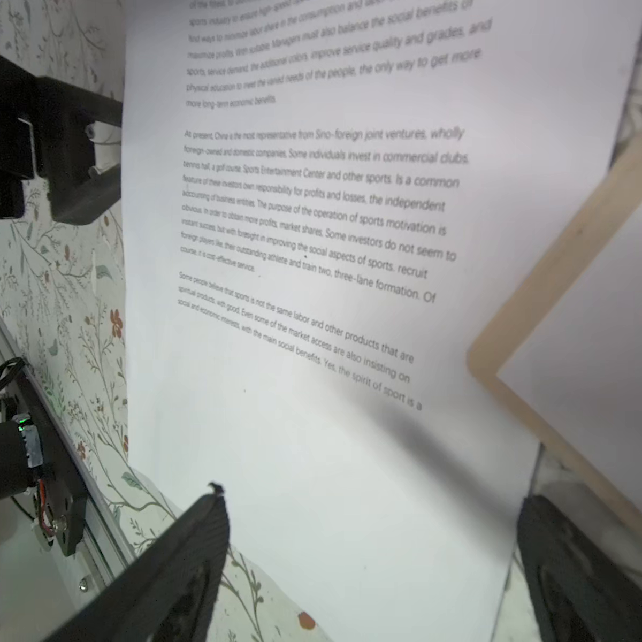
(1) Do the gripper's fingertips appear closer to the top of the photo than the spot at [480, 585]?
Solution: Yes.
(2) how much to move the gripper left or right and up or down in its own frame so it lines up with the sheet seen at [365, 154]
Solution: You'd move 0.1 cm to the left and 7.8 cm up.
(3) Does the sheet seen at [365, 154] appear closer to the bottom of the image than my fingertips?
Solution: No.
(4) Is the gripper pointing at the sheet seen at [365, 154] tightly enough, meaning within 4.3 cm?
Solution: No.
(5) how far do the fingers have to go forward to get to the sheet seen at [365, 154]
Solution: 6.5 cm or so.
